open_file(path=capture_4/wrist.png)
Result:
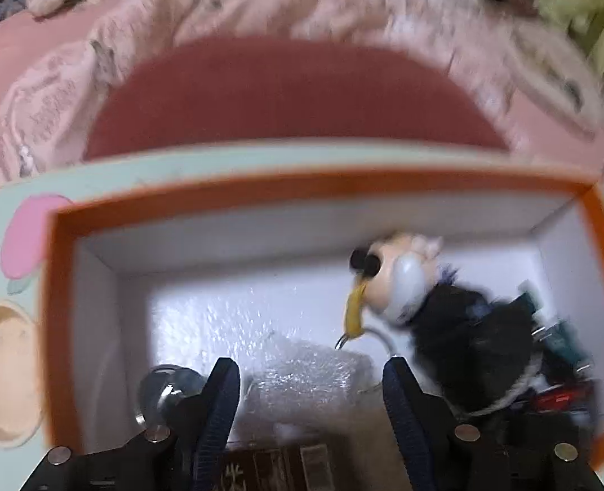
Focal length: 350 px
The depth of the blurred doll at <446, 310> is 0.123 metres.
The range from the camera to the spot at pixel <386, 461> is 0.120 metres.
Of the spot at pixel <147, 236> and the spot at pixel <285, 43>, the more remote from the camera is the spot at pixel <285, 43>.
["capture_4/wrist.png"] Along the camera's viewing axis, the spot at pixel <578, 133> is 0.533 metres out.
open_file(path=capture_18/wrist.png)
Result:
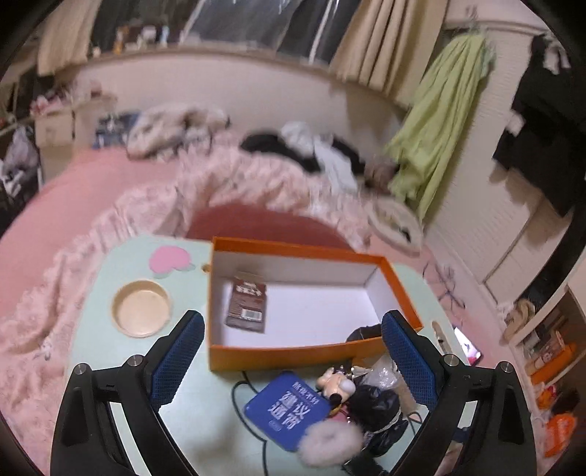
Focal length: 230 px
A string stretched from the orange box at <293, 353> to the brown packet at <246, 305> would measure 0.088 metres.
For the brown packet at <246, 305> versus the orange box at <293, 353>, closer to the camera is the orange box.
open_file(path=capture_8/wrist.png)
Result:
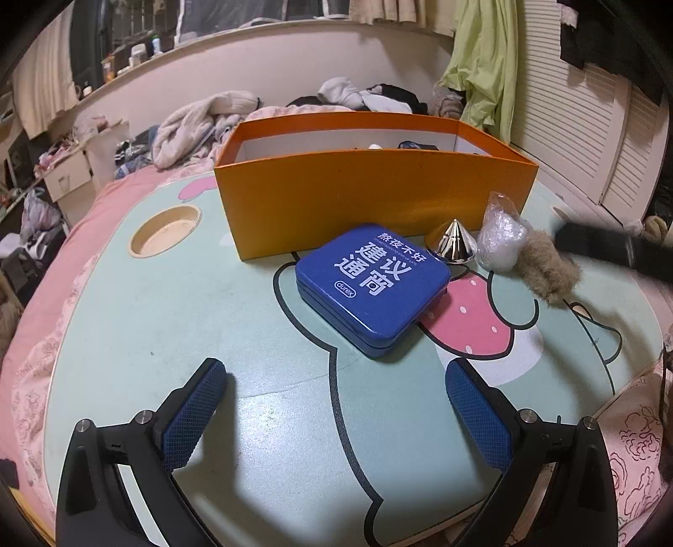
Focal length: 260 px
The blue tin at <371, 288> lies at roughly 0.122 metres from the camera.
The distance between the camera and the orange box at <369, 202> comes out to 0.151 metres.
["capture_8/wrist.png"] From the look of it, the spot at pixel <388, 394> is 0.108 metres from the camera.
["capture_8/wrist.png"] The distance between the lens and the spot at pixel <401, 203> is 0.157 metres.
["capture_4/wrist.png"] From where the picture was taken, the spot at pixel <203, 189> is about 0.107 metres away.
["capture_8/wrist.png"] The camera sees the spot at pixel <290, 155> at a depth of 0.120 metres.
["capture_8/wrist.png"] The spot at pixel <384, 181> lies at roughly 0.142 metres from the camera.
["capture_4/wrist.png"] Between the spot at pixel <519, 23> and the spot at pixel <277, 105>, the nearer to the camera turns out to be the spot at pixel <277, 105>.
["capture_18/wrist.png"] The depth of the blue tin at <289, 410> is 0.166 metres.
